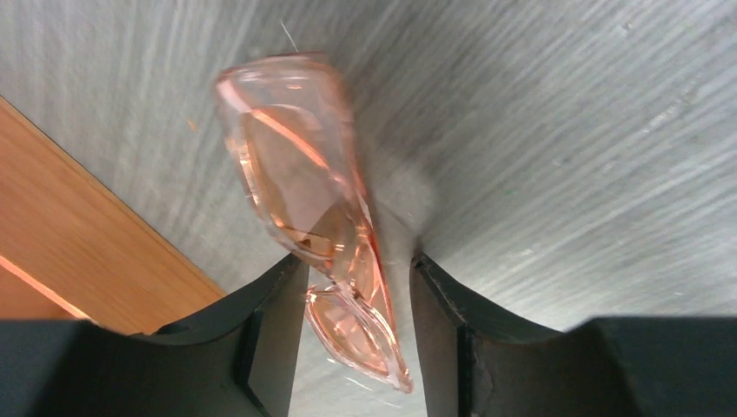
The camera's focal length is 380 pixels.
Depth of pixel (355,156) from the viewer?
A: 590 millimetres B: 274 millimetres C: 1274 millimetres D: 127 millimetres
D
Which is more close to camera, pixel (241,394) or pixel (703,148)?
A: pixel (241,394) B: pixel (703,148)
A
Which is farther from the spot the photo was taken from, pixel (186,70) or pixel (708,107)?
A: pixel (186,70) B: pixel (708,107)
A
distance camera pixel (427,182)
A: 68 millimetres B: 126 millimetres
B
